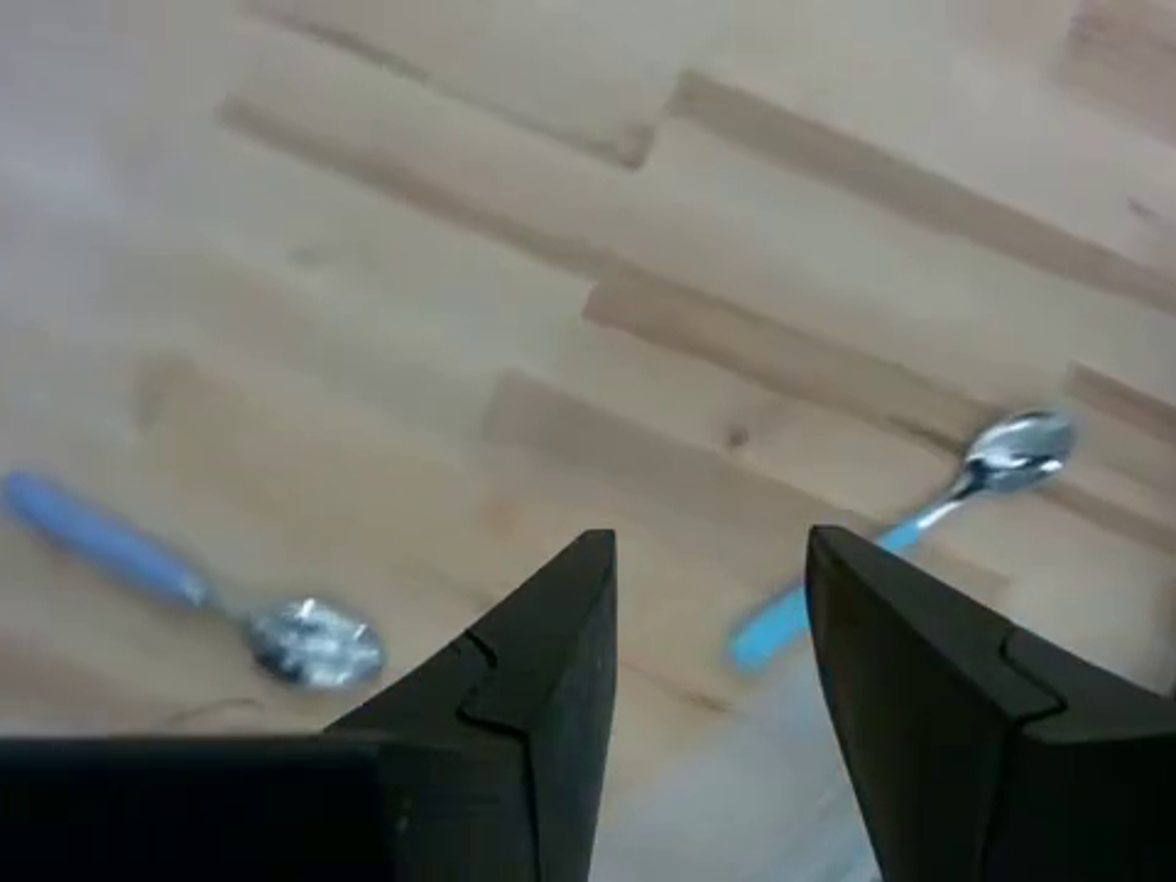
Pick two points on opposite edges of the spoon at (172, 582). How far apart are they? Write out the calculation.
True span ≈ 16.7 cm
Edge pixels: (0, 506), (377, 673)
Span in the image = √((377 − 0)² + (673 − 506)²) = 412 px
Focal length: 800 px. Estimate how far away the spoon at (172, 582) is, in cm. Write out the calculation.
Distance = focal length × true span / span in the image = 800 × 16.7 / 412 = 32.4 cm
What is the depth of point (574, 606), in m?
0.081
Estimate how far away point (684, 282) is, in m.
0.314
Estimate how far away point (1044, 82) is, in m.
0.306
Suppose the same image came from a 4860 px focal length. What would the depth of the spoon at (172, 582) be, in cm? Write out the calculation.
Distance = focal length × true span / span in the image = 4860 × 16.7 / 412 = 197.0 cm
